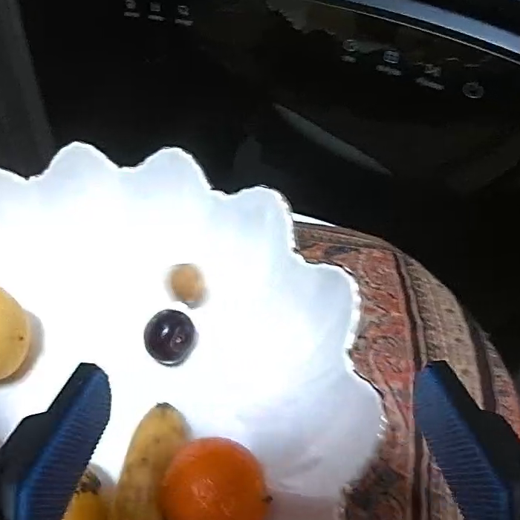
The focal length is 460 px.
would the tiny dark grape at pixel (170,335) be more than 50 mm across
Yes or no?
No.
